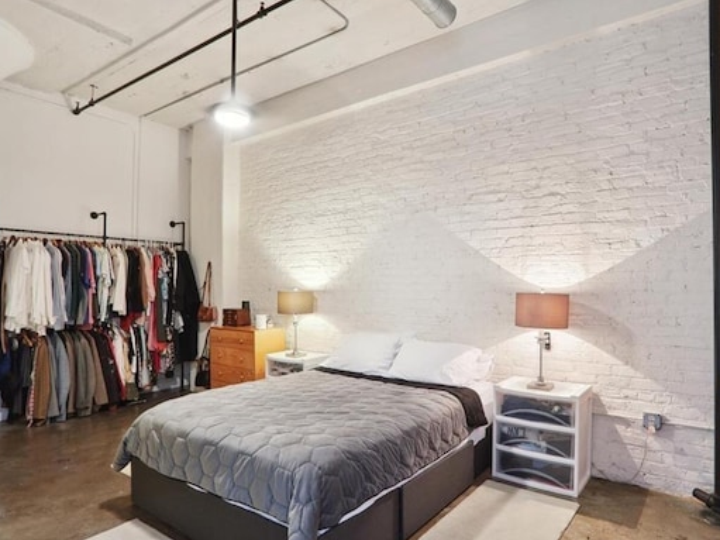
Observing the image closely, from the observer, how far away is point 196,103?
5365 millimetres

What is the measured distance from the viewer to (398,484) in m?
2.24

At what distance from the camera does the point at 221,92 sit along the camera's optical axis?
5.08m

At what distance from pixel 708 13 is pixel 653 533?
3.13 metres

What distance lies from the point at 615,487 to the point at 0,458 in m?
4.52

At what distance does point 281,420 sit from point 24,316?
3.38 metres

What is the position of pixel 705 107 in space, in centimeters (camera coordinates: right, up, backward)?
(218, 102, -263)

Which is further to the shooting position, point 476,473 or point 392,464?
point 476,473

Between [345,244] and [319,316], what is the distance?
846 millimetres

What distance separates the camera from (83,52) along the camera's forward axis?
13.9 feet

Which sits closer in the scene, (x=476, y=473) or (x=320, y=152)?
(x=476, y=473)

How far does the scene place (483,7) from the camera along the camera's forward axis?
337cm

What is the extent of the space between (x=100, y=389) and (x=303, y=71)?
3.91 m

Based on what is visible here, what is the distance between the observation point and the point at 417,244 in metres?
3.97

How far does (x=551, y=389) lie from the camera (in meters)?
2.85

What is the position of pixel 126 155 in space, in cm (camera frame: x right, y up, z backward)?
(-285, 140, -570)

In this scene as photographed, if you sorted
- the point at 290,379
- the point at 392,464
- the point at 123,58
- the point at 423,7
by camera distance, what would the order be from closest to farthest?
the point at 392,464
the point at 423,7
the point at 290,379
the point at 123,58

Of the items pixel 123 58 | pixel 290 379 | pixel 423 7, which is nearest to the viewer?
pixel 423 7

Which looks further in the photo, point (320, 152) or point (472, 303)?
point (320, 152)

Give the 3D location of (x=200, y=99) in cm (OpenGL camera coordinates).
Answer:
(-181, 196, -525)

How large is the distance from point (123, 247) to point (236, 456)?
401cm

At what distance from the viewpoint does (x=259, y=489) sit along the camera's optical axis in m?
1.99

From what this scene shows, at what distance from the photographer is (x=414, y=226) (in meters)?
3.99
